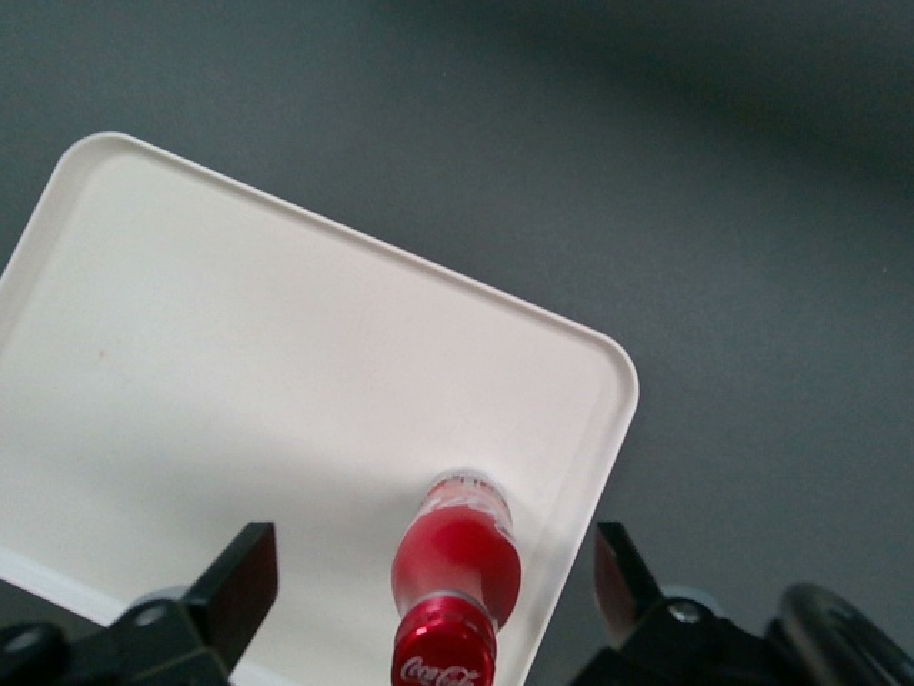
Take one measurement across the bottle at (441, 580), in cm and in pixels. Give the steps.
Actual size ~ 4.6 cm
Opposite edges: (392, 580), (520, 580)
Size in the image = 520 - 392 = 128 px
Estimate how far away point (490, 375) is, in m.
0.325
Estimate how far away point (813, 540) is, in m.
0.318
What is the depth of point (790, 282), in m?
0.331
